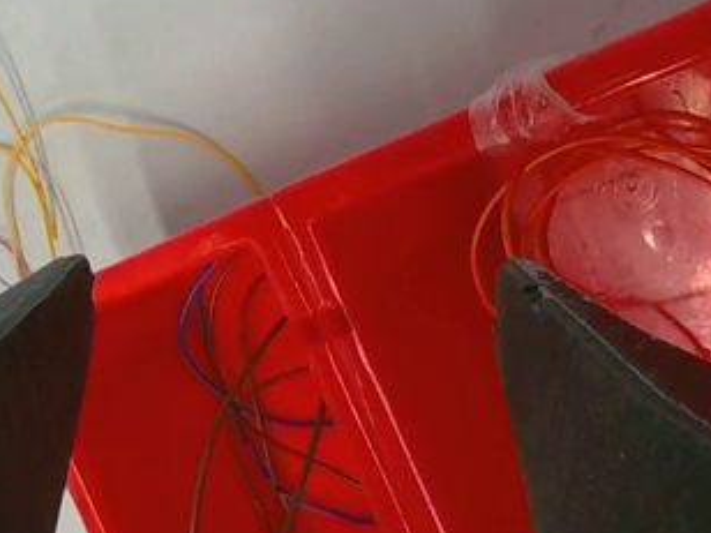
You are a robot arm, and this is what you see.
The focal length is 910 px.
Q1. Tell me the distance from the camera to the point at [72, 338]. Measure in inches. Leave out the unit.
A1. 5

Q2. Tell me the distance from the camera to the point at [409, 245]. Measure in inches. Leave out the unit.
A2. 9

Q3. Tell me the distance from the camera to the point at [222, 488]. Measure in inches. Leave out the unit.
A3. 13

Q4. Tell me the distance from the camera to the point at [248, 294]. Measure in inches. Leave out the unit.
A4. 13

Q5. Tell me the distance from the camera to the point at [502, 107]. Measure in inches. Leave out the unit.
A5. 7

Q6. Tell me the distance from the camera to the point at [298, 264]. Measure in inches. Leave out the unit.
A6. 9

Q7. How far off is the point at [185, 111] from whoever took this picture (inches)? Leave out the unit.
A7. 13

